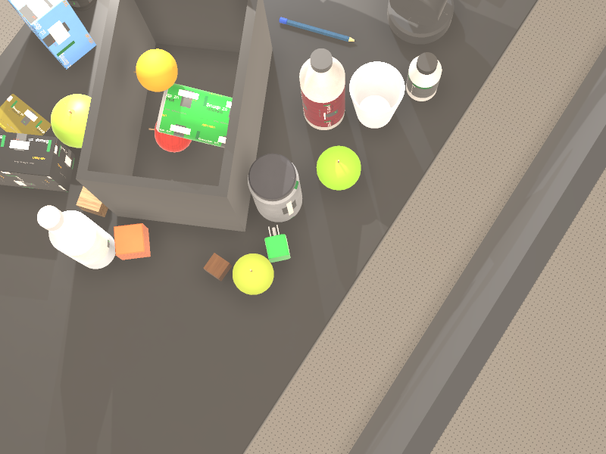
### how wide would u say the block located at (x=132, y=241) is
0.05 metres

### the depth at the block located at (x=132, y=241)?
1.33 metres

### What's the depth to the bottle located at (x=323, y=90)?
1.25 metres

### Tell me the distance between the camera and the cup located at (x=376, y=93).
1.40 metres

